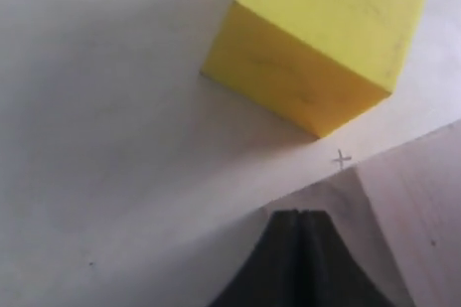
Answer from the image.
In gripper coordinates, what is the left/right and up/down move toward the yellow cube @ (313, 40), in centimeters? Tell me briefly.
Shift 0.3 cm right and 4.1 cm up.
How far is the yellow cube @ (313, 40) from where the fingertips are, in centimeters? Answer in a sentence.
From the fingertips, the distance to the yellow cube @ (313, 40) comes to 6.4 cm.
